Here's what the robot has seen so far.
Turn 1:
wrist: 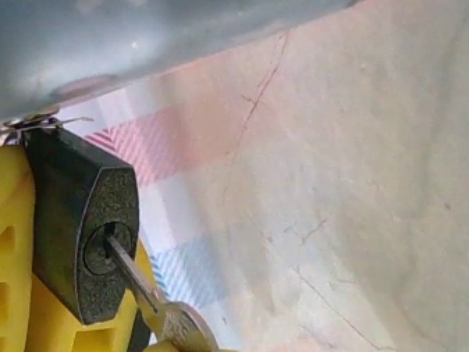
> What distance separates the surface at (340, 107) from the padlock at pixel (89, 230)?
Around 0.05 metres, point to point.
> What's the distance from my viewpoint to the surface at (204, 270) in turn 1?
It's 0.27 metres away.
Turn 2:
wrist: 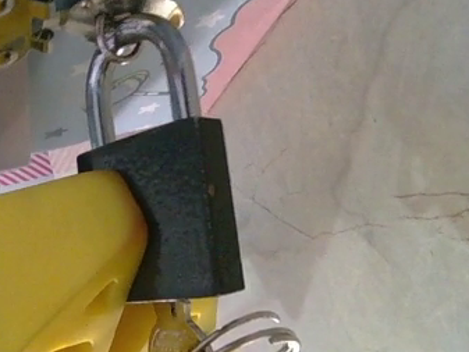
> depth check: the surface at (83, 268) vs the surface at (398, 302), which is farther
The surface at (398, 302) lies farther out.
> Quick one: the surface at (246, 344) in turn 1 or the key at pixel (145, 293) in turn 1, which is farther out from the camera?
That would be the surface at (246, 344) in turn 1.
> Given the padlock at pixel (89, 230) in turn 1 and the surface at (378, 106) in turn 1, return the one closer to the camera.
It looks like the surface at (378, 106) in turn 1 is nearer.
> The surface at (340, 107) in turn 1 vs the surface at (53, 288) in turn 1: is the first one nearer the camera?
yep
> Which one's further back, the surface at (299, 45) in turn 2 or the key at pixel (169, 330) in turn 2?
I'd go with the surface at (299, 45) in turn 2.
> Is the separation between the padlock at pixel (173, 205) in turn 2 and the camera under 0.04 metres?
nope
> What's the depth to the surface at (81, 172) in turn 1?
Its depth is about 0.09 metres.
